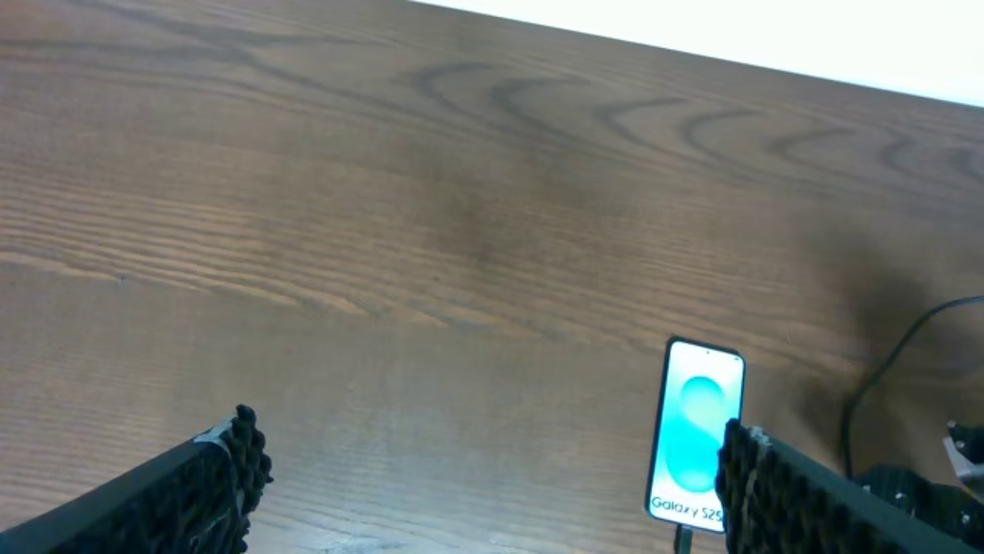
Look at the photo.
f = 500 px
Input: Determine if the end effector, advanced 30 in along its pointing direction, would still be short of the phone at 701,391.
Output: no
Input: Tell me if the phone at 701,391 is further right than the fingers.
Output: yes
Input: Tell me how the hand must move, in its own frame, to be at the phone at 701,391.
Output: right by 7.4 in / down by 8.8 in / forward by 11.6 in
